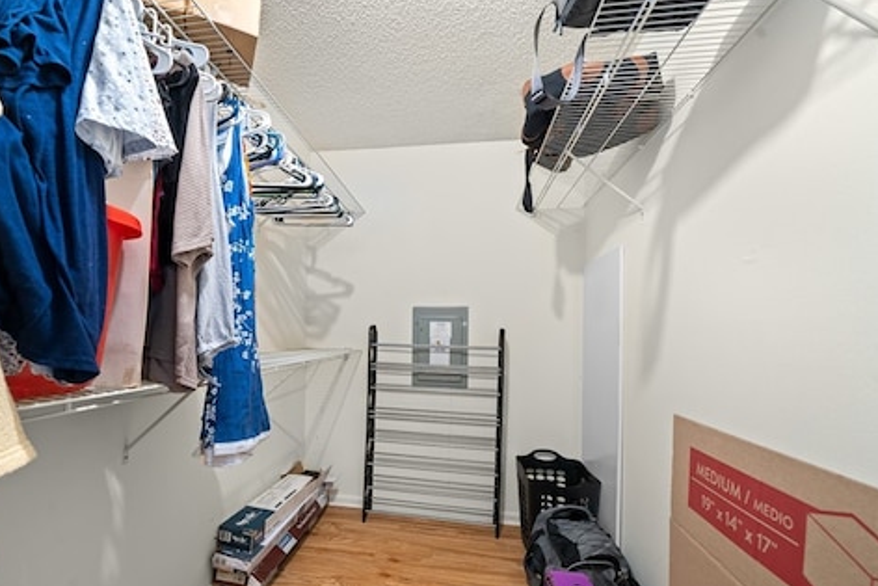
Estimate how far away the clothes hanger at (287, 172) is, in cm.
152.1
